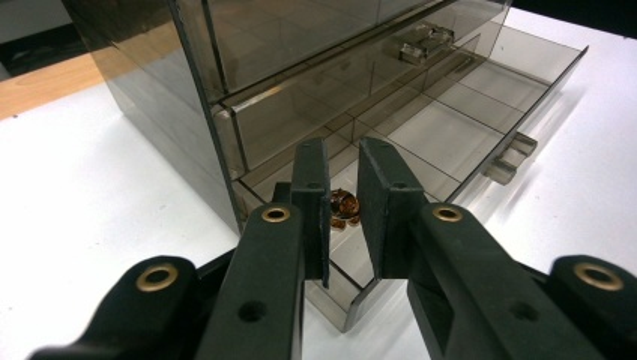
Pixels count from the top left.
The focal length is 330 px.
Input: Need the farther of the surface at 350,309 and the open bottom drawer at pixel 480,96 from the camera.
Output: Of the pair the surface at 350,309 and the open bottom drawer at pixel 480,96, the one farther out is the open bottom drawer at pixel 480,96.
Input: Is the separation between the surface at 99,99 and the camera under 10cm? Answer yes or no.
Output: no
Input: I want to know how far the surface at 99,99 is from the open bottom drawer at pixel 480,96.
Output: The 3D distance between the surface at 99,99 and the open bottom drawer at pixel 480,96 comes to 25.8cm.
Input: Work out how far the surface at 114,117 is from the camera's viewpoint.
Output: Looking through the camera, the surface at 114,117 is about 20.8cm away.
